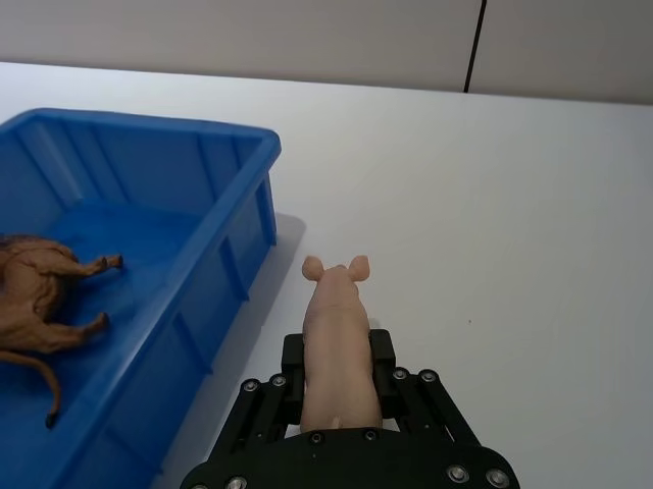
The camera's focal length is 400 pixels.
how far is it the spot at pixel column 406, row 453 to the pink doll at pixel column 336, row 326
a. 2.5 centimeters
b. 6.2 centimeters
c. 1.6 centimeters
d. 3.9 centimeters
b. 6.2 centimeters
From where the camera is, is the spot at pixel column 368, row 470 the more distant one compared to the pink doll at pixel column 336, row 326?
a. Yes
b. No
b. No
is the spot at pixel column 334, row 288 more distant from the lens than the spot at pixel column 96, row 264
a. No
b. Yes
a. No
Does the spot at pixel column 76, row 122 fall at a range of less than 10 centimeters from the camera?
a. No
b. Yes
a. No
